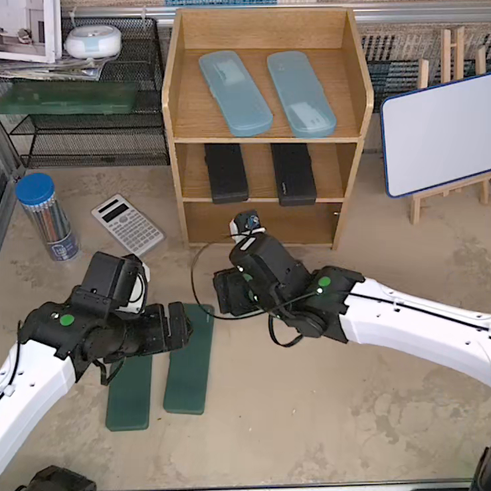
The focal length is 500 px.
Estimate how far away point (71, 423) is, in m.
0.85
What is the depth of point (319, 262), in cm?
104.4
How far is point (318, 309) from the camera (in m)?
0.58
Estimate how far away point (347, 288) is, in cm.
59.1
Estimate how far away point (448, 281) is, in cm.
101.0
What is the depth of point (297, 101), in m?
0.85
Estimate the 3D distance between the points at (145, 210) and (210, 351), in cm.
35.8
